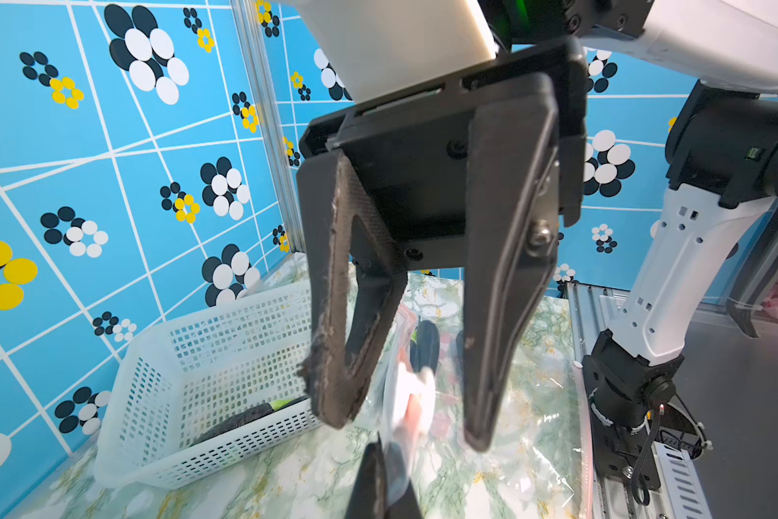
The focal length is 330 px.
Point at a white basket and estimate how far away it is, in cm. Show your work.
Pixel: (217, 385)
Endpoints: (183, 316), (230, 465)
Apparent span = sqrt((230 - 183)**2 + (465 - 316)**2) = 156 px
Physical span ~ 25.4 cm
Depth = focal length * physical span / apparent span = 330 * 25.4 / 156 = 53.7 cm
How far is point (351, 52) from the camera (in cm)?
10.6
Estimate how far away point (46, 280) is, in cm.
47.0
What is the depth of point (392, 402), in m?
0.097
